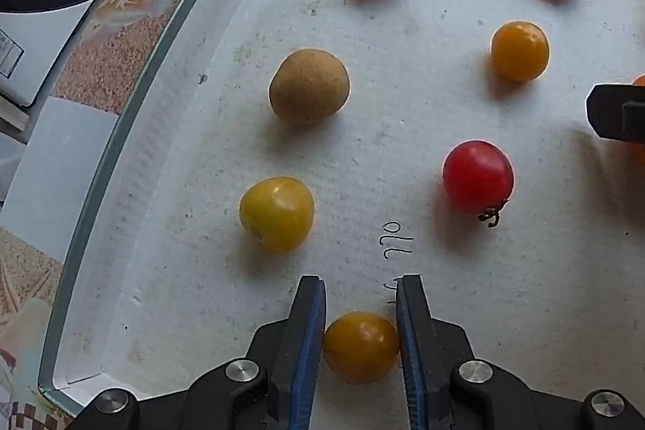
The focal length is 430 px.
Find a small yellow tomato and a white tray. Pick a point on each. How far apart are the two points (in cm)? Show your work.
Small yellow tomato: pixel (278, 209), depth ≈ 11.9 cm
White tray: pixel (608, 279), depth ≈ 13.2 cm
Offset in the image plane ≈ 11.4 cm
Depth offset = 13.2 - 11.9 = 1.3 cm
Total distance = sqrt(offset in the image plane^2 + depth offset^2) = sqrt(11.4^2 + 1.3^2) = 11.5 cm
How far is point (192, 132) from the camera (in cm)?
14.6
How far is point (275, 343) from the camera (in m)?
0.09
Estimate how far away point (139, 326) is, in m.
0.13
